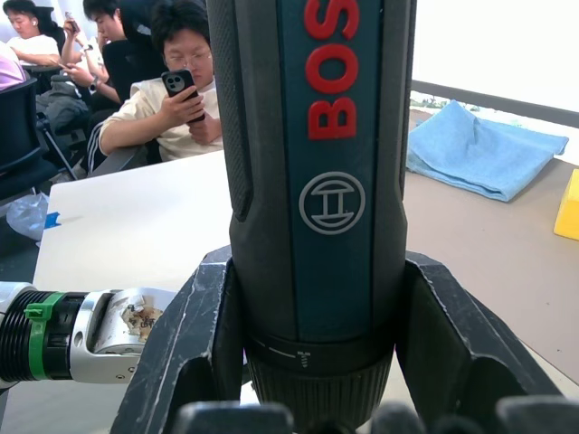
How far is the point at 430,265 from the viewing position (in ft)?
0.243

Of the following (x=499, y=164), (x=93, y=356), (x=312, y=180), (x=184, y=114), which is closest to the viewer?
(x=312, y=180)

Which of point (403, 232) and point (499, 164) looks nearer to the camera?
point (403, 232)

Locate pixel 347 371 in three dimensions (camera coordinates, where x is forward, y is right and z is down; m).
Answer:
(0.075, 0.012, 0.033)

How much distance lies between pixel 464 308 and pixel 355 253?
2.2 cm

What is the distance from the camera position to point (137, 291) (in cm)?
24.5

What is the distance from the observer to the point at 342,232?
0.064 meters

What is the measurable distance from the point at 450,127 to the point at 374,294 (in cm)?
58.1

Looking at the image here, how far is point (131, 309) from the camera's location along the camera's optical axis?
0.229 metres

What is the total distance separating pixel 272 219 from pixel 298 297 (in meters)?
0.016

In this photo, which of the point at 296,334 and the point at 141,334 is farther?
the point at 141,334

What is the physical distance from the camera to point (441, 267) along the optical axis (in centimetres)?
7.3

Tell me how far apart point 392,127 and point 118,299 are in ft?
0.766

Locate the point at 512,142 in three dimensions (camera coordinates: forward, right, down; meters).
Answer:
(0.526, 0.334, -0.107)

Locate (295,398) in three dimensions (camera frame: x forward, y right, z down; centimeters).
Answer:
(7.7, 0.1, 4.0)

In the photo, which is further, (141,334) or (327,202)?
(141,334)

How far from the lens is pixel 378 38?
57 mm

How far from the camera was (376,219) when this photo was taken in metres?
0.065

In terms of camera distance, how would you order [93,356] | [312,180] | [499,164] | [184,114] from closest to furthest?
[312,180], [93,356], [499,164], [184,114]

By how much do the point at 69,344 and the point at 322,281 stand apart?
8.09 inches

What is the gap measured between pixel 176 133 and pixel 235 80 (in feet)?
3.423

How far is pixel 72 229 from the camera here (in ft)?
1.512

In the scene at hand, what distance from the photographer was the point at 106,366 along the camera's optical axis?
21.2 centimetres
